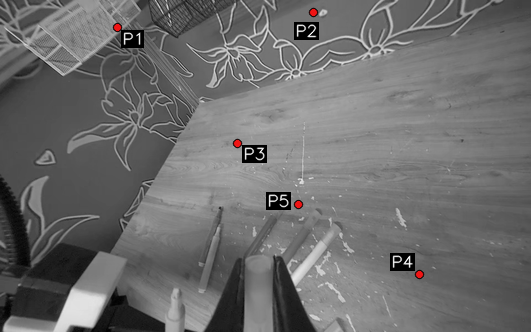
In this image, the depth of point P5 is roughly 37.4 cm.
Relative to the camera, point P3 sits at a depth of 57.8 cm.
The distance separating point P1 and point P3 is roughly 50.6 cm.
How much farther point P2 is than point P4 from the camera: 25.1 cm.
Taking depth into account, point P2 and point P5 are 47.2 cm apart.
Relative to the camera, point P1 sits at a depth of 58.0 cm.
